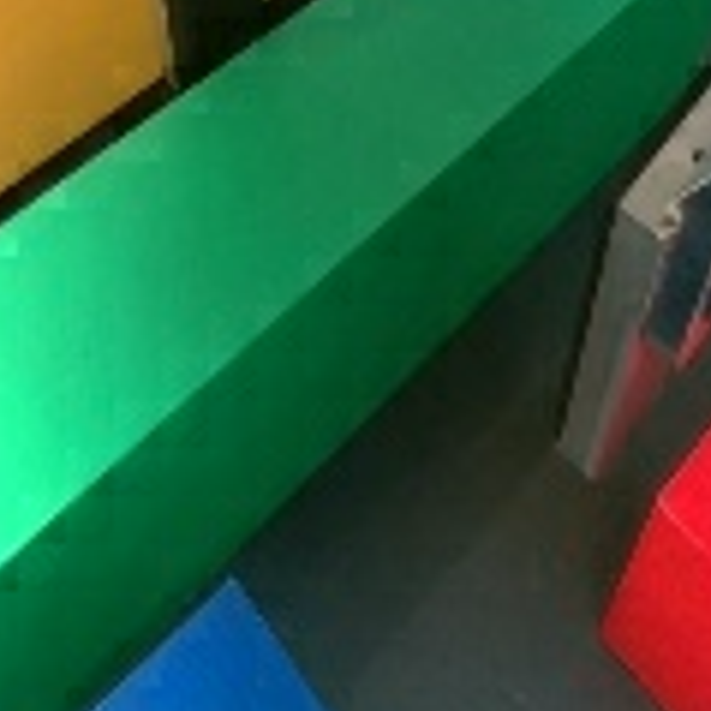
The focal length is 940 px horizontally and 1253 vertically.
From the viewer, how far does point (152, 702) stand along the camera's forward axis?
3.97 inches

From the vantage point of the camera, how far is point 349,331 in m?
0.146

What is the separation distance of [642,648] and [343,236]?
2.57 inches

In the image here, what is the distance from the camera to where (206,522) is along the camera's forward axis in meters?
0.141

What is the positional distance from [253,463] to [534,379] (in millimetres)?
58

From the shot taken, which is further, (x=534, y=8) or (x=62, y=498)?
(x=534, y=8)

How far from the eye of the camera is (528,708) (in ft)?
0.467

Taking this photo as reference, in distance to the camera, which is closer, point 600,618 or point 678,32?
point 600,618

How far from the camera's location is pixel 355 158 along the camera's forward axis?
0.146m

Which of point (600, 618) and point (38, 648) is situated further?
point (600, 618)

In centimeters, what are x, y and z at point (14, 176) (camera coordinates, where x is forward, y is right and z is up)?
(18.5, -6.8, 2.7)

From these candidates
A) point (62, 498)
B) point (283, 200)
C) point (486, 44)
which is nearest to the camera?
point (62, 498)

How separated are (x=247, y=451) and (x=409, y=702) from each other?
1.50 inches

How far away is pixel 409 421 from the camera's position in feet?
0.549

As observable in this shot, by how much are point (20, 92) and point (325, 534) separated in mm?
86

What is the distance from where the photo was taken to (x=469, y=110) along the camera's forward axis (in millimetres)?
153

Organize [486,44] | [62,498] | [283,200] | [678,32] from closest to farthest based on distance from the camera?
[62,498], [283,200], [486,44], [678,32]

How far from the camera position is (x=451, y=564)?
154 mm

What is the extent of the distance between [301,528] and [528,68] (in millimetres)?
69

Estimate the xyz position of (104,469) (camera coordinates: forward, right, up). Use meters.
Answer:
(0.116, -0.032, -0.011)

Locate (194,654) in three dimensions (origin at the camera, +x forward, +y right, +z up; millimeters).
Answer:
(104, -18, -25)

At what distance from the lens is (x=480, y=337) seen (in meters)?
0.178
